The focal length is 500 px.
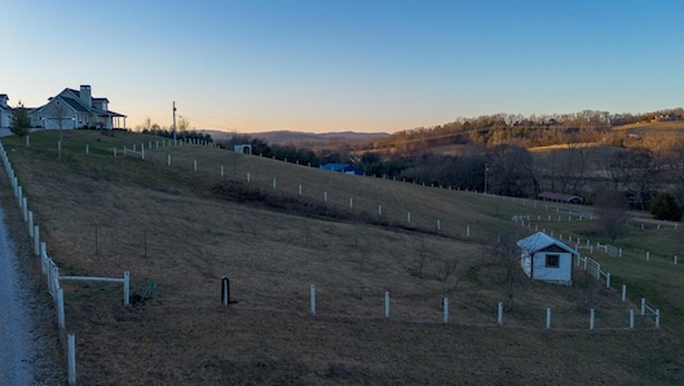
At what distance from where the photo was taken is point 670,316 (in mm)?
22394

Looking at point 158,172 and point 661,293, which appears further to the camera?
point 158,172

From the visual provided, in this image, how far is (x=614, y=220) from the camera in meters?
47.6

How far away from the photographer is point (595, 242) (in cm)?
4705

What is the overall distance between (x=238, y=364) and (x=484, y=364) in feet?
22.0

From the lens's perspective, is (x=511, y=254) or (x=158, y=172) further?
(x=158, y=172)

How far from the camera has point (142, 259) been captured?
1760 cm

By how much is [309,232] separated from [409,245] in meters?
6.25

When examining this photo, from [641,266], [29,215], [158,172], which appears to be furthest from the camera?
[158,172]

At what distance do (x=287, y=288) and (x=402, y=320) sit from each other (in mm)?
4212

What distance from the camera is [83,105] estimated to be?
229 ft

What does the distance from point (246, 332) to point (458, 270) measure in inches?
644

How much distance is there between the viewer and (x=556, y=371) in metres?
14.1

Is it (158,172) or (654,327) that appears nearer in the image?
(654,327)

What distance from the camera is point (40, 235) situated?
17208mm

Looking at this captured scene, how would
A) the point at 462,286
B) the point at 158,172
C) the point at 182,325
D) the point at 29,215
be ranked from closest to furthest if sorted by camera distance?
the point at 182,325
the point at 29,215
the point at 462,286
the point at 158,172

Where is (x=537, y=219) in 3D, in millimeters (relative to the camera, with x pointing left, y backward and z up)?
(-21585, -56008, -2944)

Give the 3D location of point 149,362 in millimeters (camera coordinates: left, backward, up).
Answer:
(3847, -9864, -3368)

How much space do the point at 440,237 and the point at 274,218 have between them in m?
12.5

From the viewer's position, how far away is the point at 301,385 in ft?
32.8

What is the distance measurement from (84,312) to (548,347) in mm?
13454

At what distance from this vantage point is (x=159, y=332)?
450 inches

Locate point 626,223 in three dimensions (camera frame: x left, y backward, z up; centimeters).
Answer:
(-3045, -5447, -327)
